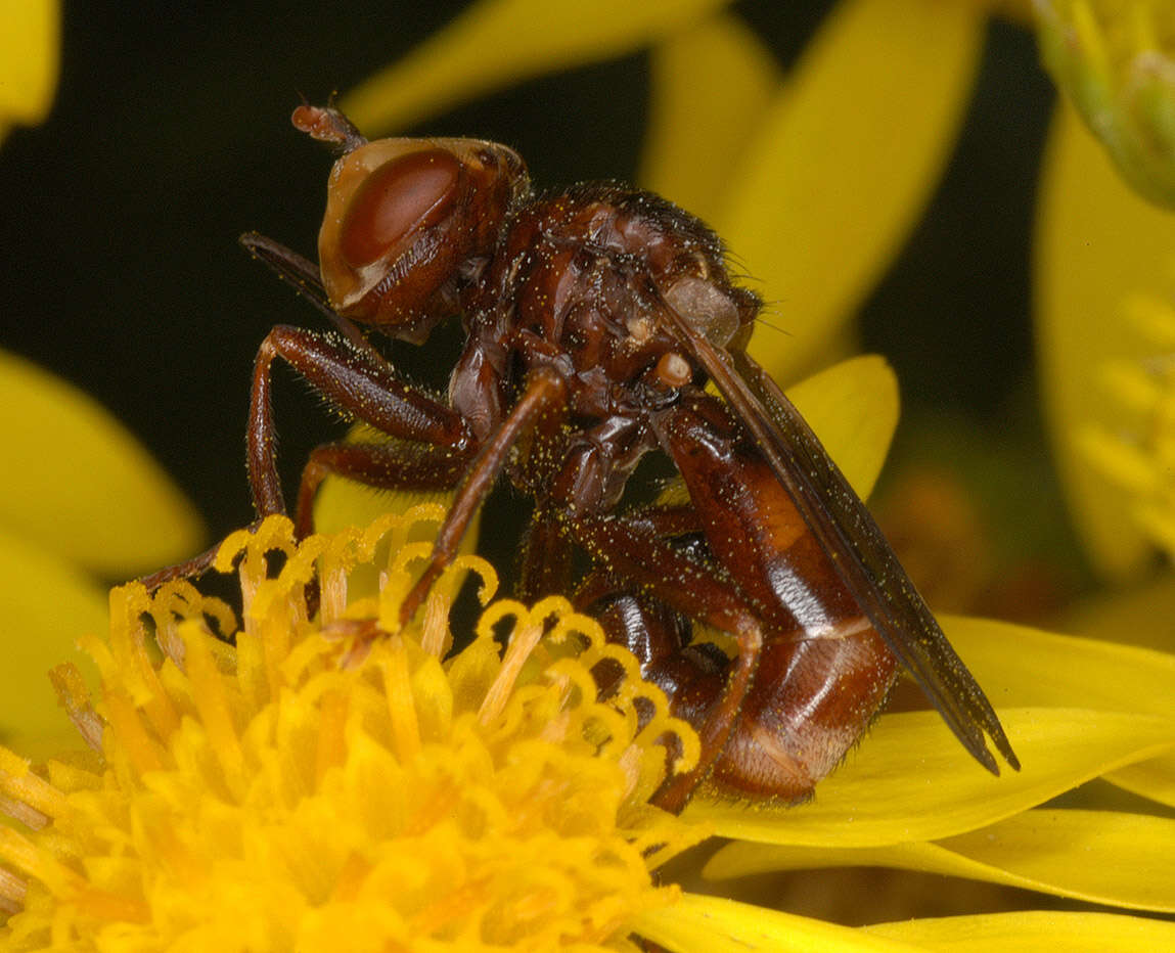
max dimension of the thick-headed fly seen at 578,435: 10 millimeters
